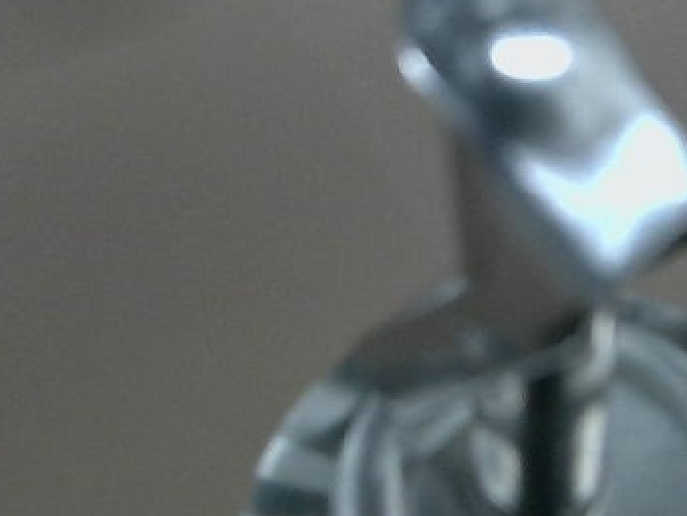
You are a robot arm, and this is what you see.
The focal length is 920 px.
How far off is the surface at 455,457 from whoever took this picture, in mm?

Around 210 millimeters.

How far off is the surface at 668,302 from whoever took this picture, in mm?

Around 276 millimeters.

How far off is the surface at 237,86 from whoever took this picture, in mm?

Around 374 millimeters.

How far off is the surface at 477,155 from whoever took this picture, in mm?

Around 131 millimeters.

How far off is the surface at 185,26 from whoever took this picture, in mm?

Around 406 millimeters.

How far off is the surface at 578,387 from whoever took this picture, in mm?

Around 167 millimeters.

